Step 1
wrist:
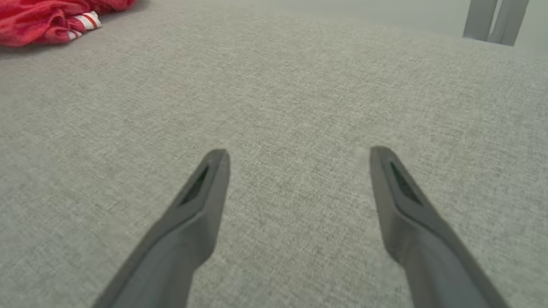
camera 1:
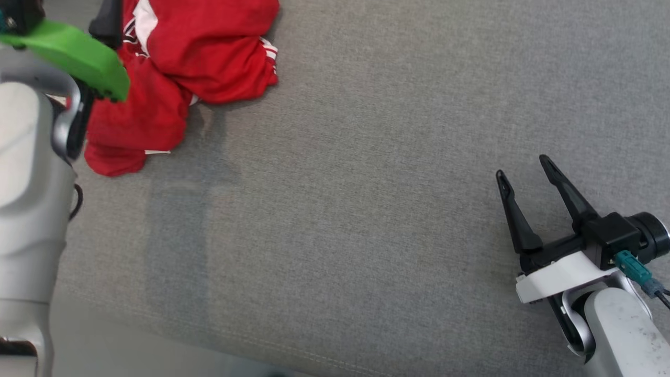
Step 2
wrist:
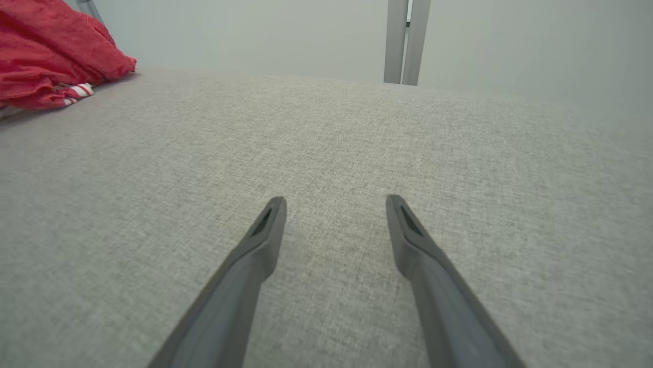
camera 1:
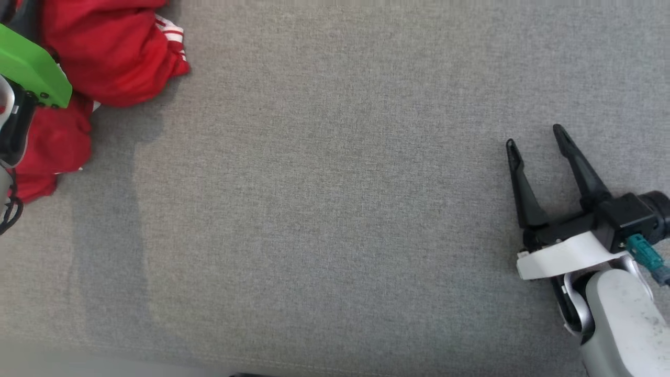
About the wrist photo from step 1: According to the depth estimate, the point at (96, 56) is 283 millimetres from the camera.
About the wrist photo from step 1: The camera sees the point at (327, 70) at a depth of 229 millimetres.
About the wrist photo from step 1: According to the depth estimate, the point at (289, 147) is 173 millimetres from the camera.
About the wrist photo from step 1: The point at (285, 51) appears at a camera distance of 258 millimetres.
